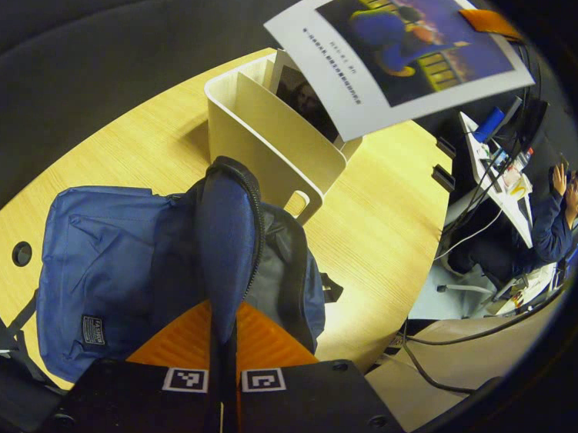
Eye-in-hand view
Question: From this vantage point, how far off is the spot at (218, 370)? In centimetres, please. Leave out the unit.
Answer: 7.3

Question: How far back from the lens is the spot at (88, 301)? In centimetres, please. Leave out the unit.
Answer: 21.1

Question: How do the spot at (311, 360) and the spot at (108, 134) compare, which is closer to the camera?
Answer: spot at (311, 360)

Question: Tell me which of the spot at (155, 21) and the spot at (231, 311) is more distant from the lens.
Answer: spot at (155, 21)

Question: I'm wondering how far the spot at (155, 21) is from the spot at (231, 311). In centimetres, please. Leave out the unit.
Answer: 49.4

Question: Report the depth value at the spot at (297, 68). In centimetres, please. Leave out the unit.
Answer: 29.5

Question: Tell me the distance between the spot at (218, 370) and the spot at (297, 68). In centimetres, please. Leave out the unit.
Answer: 37.8

